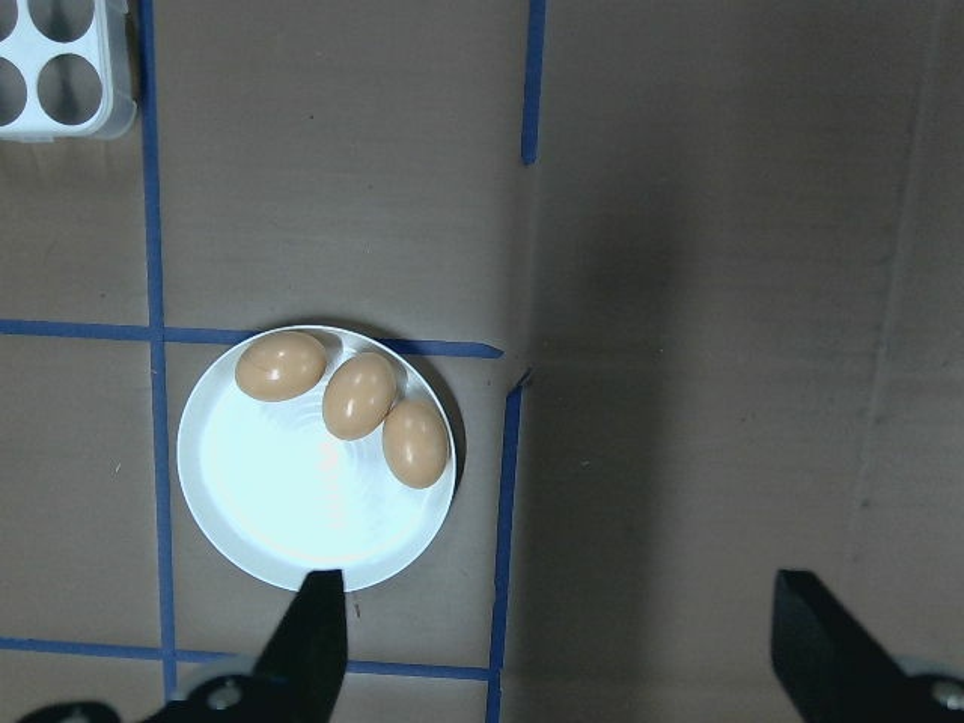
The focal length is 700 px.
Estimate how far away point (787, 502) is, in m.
0.466
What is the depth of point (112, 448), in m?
0.473
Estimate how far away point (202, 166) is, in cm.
43.6
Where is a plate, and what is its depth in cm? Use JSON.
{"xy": [294, 505], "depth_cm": 47.3}
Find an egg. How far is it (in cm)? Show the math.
Location: (359, 395)
Opposite edges: (326, 429), (390, 365)
Size in the image = sqrt((390 - 326)^2 + (429 - 365)^2) = 91 px
True size: about 5.5 cm
Depth = focal length * true size / size in the image = 700 * 5.5 / 91 = 42.3 cm
